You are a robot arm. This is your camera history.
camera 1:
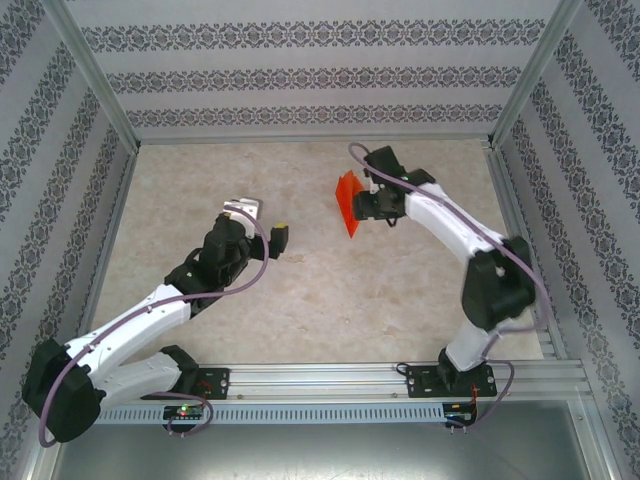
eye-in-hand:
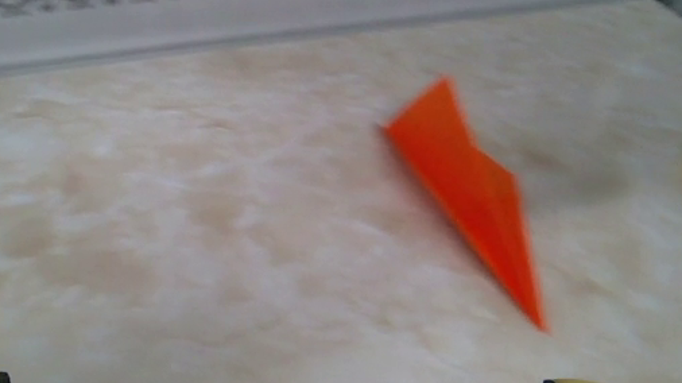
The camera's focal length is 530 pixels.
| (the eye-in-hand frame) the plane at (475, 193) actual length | 17.8 cm. |
